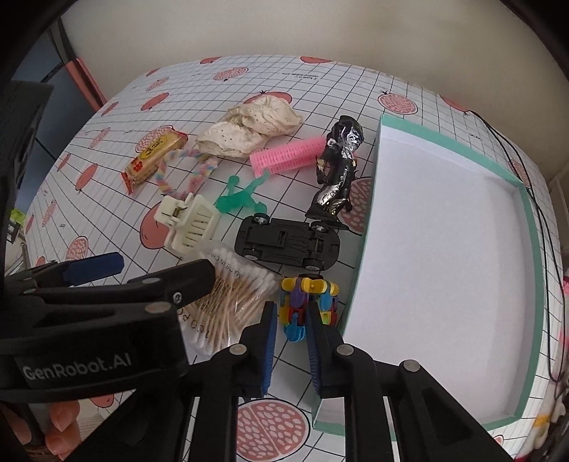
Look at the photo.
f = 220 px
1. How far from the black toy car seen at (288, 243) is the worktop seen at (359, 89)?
It comes to 30.4 cm.
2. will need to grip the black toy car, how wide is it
roughly 3.4 cm
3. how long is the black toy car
Probably 7.7 cm.
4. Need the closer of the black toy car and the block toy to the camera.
Going with the block toy.
